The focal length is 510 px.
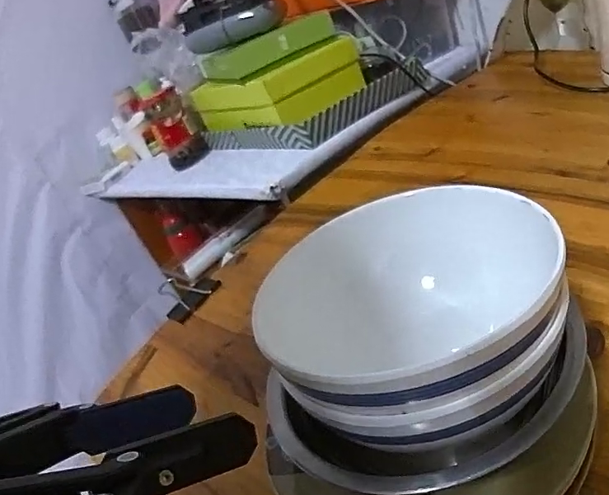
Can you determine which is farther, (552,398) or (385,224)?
(385,224)

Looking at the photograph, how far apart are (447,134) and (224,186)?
0.292 metres

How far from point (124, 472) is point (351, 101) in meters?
0.577

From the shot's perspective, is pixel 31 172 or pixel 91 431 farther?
pixel 31 172

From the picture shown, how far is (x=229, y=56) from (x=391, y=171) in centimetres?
31.1

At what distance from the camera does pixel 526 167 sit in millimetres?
392

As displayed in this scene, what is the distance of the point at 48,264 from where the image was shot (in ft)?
3.511

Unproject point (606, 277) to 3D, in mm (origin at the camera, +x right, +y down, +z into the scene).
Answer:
(172, 11, 255)

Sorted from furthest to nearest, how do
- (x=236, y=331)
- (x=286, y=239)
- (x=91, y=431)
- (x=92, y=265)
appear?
1. (x=92, y=265)
2. (x=286, y=239)
3. (x=236, y=331)
4. (x=91, y=431)

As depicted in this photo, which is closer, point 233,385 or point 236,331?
point 233,385

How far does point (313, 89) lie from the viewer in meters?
0.649

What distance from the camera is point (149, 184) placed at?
0.872 meters

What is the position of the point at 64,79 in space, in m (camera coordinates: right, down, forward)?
(-0.556, -0.406, 1.025)

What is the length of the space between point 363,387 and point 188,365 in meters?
0.256

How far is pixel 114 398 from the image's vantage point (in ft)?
1.249

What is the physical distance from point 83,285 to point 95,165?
0.275 meters

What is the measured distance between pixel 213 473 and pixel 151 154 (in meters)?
0.998

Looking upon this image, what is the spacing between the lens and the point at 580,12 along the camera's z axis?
0.607 meters

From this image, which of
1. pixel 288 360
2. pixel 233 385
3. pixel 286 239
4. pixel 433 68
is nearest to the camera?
pixel 288 360

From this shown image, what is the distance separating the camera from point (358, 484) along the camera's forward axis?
5.84 inches

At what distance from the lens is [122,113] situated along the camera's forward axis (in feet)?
3.595

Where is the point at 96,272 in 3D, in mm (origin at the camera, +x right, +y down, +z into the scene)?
(-502, 32, 1153)

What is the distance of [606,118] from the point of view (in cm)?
42.0
